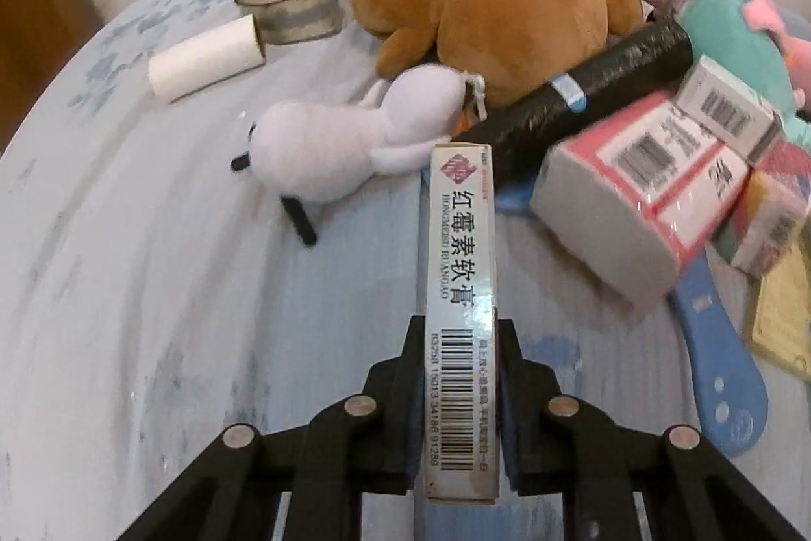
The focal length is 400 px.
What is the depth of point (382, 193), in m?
0.23
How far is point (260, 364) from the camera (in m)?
0.18
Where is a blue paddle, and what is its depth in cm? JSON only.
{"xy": [719, 348], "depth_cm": 18.2}
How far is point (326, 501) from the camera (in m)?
0.05
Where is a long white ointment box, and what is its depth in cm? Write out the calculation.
Location: (462, 270)
Opposite edges: (424, 323), (496, 323)
Apparent size = 496 − 424 = 72 px
Physical size ≈ 1.7 cm
Distance from the camera = focal length × physical size / apparent size = 400 × 1.7 / 72 = 9.4 cm
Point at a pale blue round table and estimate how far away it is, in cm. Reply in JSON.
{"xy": [167, 309], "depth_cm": 18.7}
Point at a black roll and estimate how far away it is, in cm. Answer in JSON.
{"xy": [589, 95], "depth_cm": 18.4}
